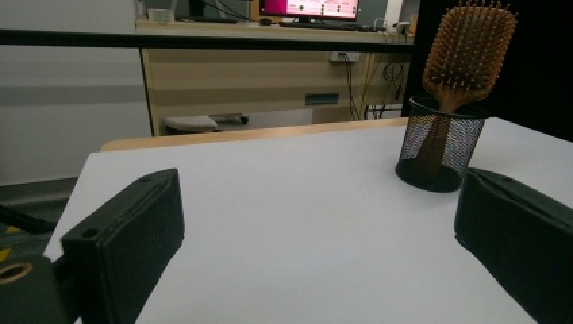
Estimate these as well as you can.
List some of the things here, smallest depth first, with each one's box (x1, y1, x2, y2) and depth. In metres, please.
- black mesh pen holder: [395, 96, 488, 192]; 0.336 m
- brown wooden hairbrush: [414, 0, 516, 182]; 0.347 m

